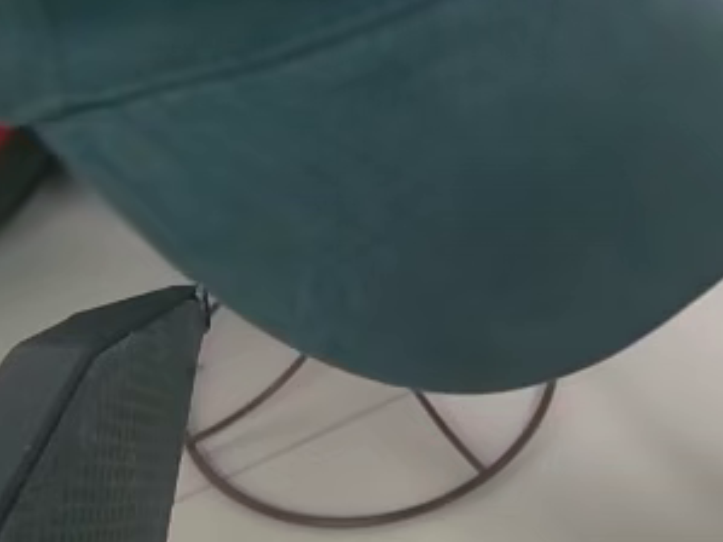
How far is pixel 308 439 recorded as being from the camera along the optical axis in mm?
363

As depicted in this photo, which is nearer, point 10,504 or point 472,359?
point 10,504

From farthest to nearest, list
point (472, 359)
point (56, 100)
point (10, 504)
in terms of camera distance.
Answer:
1. point (56, 100)
2. point (472, 359)
3. point (10, 504)

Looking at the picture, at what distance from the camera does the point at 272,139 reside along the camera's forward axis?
200 millimetres

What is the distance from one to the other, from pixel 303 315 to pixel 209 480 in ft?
0.633

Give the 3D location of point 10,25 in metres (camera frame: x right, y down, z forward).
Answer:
(-0.074, -0.052, 0.206)

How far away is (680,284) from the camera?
17.8 centimetres

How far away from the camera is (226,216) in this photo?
0.633 ft

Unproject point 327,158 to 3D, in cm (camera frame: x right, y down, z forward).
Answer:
(-0.7, -2.3, 19.8)

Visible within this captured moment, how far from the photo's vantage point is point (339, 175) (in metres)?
0.197

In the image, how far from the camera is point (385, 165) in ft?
0.655

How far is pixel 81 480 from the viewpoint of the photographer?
2.91 inches

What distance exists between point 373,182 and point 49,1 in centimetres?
7.8

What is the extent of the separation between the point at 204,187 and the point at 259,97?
0.023m

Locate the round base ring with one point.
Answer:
(376, 465)

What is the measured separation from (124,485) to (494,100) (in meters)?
0.149

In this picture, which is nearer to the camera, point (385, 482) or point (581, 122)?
point (581, 122)

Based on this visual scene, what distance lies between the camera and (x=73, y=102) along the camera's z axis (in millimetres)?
215
